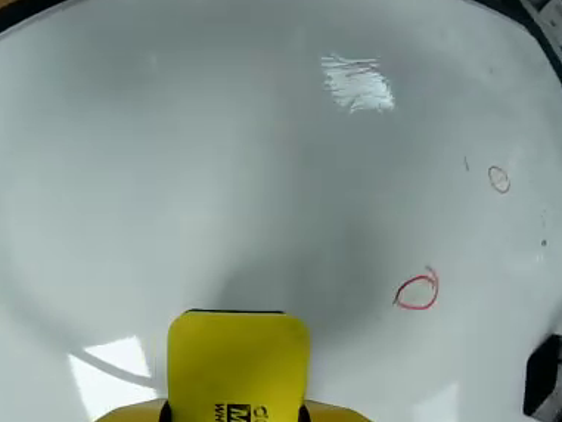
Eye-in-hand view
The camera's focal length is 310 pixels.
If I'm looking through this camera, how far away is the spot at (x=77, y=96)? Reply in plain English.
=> The camera depth at the spot at (x=77, y=96) is 6.7 inches.
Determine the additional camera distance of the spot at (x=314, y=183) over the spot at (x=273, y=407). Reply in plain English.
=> The depth offset of the spot at (x=314, y=183) relative to the spot at (x=273, y=407) is 4.1 inches.
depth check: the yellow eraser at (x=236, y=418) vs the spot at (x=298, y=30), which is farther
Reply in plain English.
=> In this photo, of the yellow eraser at (x=236, y=418) and the spot at (x=298, y=30), the more distant one is the spot at (x=298, y=30).
